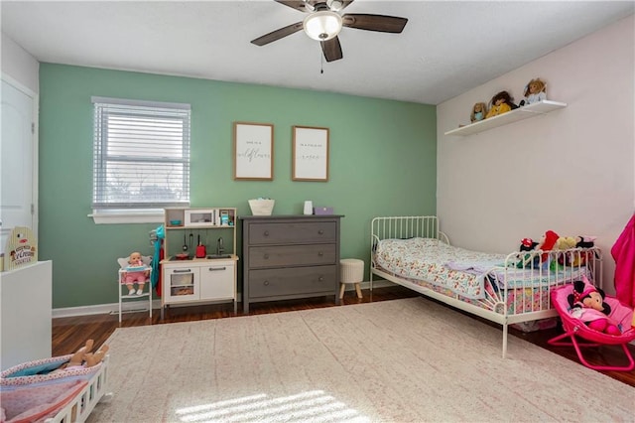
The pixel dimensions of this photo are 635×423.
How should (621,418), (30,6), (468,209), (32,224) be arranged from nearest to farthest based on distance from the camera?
1. (621,418)
2. (30,6)
3. (32,224)
4. (468,209)

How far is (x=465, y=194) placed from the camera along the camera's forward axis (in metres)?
4.52

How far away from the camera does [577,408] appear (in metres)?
1.87

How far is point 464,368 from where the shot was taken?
2346 millimetres

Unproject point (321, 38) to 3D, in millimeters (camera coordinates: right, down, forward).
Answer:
(32, -1235, 2270)

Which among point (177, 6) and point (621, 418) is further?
point (177, 6)

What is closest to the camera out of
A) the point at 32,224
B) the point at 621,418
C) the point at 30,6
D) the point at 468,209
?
the point at 621,418

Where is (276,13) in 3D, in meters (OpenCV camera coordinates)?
(-0.34, -1.62, 2.61)

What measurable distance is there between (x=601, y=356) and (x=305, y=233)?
292cm

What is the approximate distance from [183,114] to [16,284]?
2.65 metres

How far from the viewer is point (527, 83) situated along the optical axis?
140 inches

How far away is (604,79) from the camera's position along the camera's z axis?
2865 millimetres

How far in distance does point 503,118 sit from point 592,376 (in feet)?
8.55

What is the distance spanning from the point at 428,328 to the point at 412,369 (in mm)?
919

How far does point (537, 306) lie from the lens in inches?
104

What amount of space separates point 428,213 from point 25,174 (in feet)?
16.7

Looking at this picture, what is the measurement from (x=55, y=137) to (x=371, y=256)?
408 centimetres

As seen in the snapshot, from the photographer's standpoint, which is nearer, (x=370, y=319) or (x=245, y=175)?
(x=370, y=319)

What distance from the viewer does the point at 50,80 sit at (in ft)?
11.4

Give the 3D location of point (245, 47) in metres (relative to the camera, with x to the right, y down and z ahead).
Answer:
(-0.72, -1.64, 3.17)

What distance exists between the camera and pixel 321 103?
4461mm

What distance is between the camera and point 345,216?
4.62m

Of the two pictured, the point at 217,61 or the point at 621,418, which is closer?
the point at 621,418
